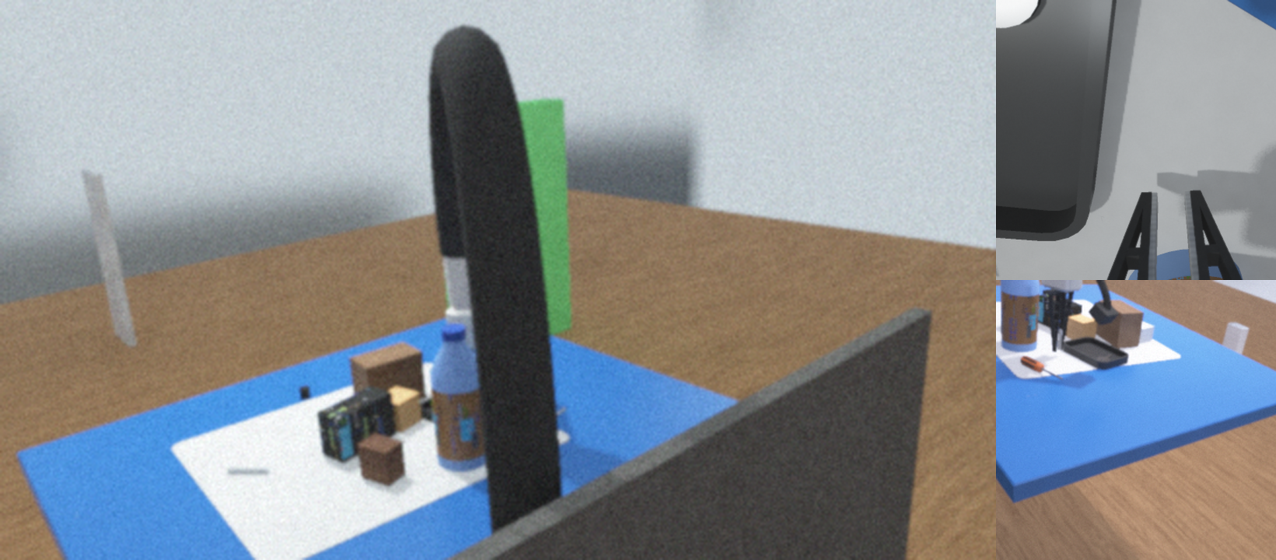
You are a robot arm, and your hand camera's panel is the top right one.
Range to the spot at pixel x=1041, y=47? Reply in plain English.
Measured from the camera, the spot at pixel x=1041, y=47 is 9.1 centimetres away.
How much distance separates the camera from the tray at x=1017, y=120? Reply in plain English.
Seen from the camera, the tray at x=1017, y=120 lies at a depth of 10.5 centimetres.
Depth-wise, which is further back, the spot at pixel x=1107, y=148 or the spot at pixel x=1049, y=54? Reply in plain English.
Comparing the spot at pixel x=1107, y=148 with the spot at pixel x=1049, y=54, the object at greater depth is the spot at pixel x=1107, y=148.
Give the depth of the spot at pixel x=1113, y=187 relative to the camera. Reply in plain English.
The spot at pixel x=1113, y=187 appears at a camera distance of 12.4 centimetres.
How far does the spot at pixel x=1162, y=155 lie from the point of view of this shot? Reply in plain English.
The distance from the camera to the spot at pixel x=1162, y=155 is 11.4 centimetres.
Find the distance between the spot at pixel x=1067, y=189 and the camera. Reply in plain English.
In this image, the depth of the spot at pixel x=1067, y=189 is roughly 12.1 centimetres.
